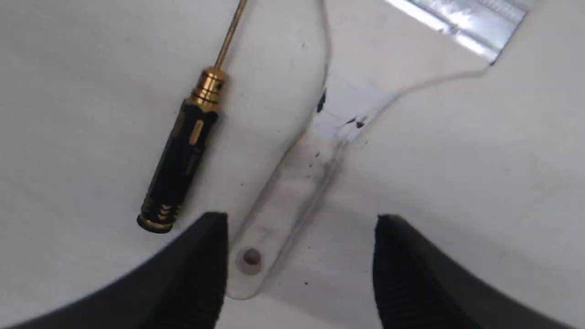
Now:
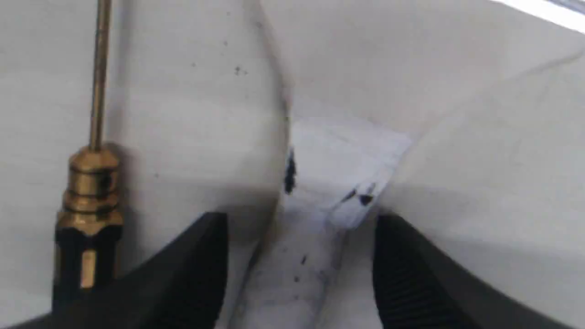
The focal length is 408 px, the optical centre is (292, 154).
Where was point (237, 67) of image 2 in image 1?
[303, 44]
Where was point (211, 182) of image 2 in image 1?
[271, 105]
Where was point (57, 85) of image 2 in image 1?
[204, 32]
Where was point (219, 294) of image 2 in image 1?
on the gripper
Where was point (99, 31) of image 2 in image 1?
[238, 8]
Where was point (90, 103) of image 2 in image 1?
[218, 46]
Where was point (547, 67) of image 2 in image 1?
[467, 80]
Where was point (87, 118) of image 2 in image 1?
[214, 53]
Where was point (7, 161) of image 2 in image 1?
[160, 68]
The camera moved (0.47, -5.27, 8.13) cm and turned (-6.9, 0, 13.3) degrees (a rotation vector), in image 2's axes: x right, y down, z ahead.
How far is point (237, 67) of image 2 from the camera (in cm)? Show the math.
Match in image 1: (303, 44)
Lens distortion: small
Without the rotation = (303, 44) rotated by (6.9, 0, -13.3) degrees = (271, -10)
Shift in y = -10 - 67 = -77 px
Pixels from centre = -10 - 154 = -164 px
Depth = (focal length · move down - pixels from centre · move ahead) / shift = (408 · (-5.27) - (-164) · 8.13) / (-77) = (-2150.16 - (-1333.32)) / (-77) = -816.84 / (-77) = 10.6 cm
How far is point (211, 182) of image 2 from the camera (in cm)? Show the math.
Match in image 1: (271, 105)
Lens distortion: small
Without the rotation = (271, 105) rotated by (6.9, 0, -13.3) degrees = (254, 61)
Shift in y = 61 - 182 = -121 px
Pixels from centre = 61 - 154 = -93 px
Depth = (focal length · move down - pixels from centre · move ahead) / shift = (408 · (-5.27) - (-93) · 8.13) / (-121) = (-2150.16 - (-756.09)) / (-121) = -1394.07 / (-121) = 11.5 cm
